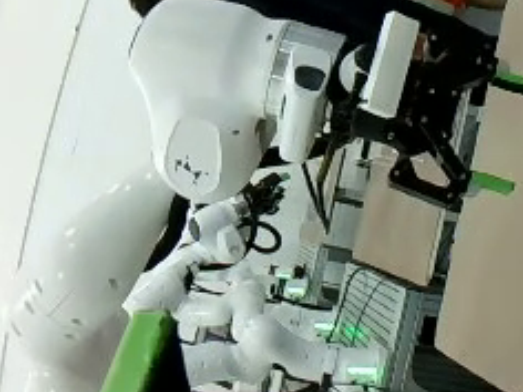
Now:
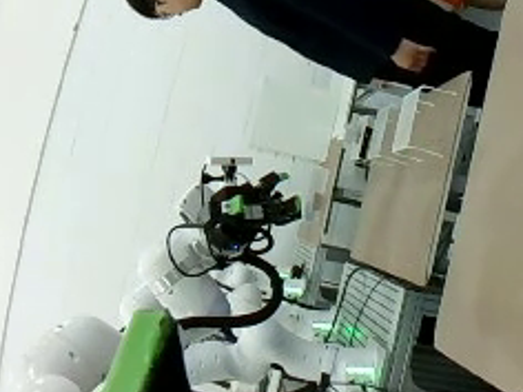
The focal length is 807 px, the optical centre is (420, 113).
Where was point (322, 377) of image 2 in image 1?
[324, 377]
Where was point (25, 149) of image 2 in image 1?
[26, 150]
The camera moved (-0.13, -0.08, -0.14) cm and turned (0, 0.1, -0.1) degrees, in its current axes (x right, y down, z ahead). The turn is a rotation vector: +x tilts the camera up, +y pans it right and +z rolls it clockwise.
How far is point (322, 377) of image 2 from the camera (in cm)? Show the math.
Same point in image 1: (324, 377)
Lens distortion: too large to triangulate
Depth ≈ 206.7 cm
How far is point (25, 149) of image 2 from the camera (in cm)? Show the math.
Same point in image 1: (26, 150)
Lens distortion: too large to triangulate
Depth ≈ 483.4 cm
